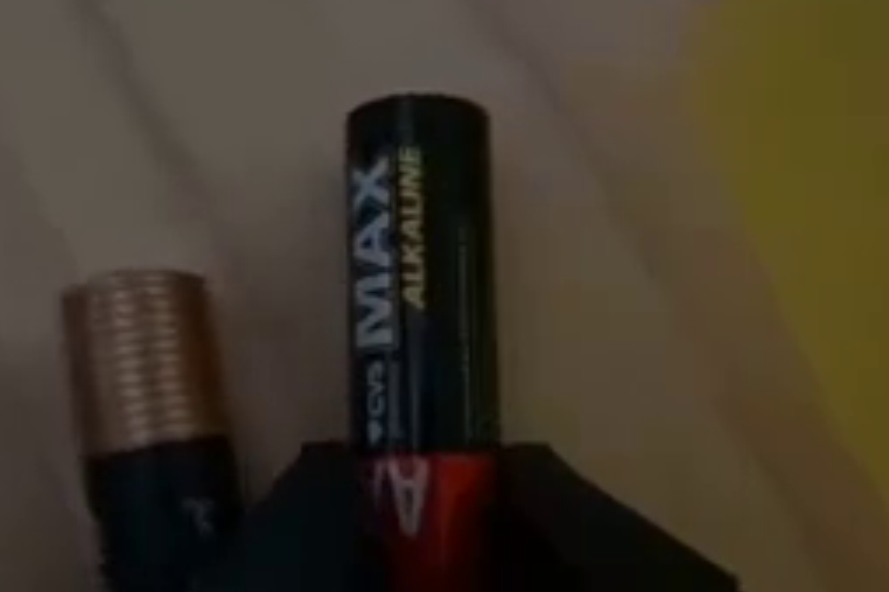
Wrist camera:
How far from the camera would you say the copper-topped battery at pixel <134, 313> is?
Roughly 10.7 cm from the viewpoint.

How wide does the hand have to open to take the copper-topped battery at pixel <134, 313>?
Just about 1.3 cm.

